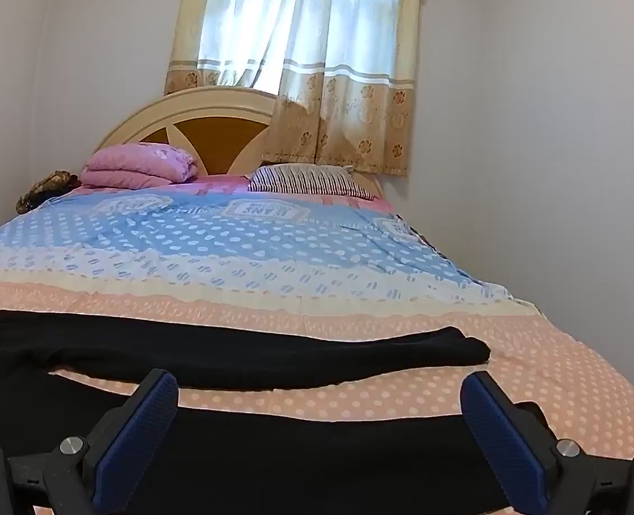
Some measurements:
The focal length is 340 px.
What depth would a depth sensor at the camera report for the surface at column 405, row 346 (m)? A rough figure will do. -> Close to 0.42 m.
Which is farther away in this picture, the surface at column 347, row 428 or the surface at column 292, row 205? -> The surface at column 292, row 205.
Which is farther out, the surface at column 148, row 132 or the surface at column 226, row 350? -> It's the surface at column 148, row 132.
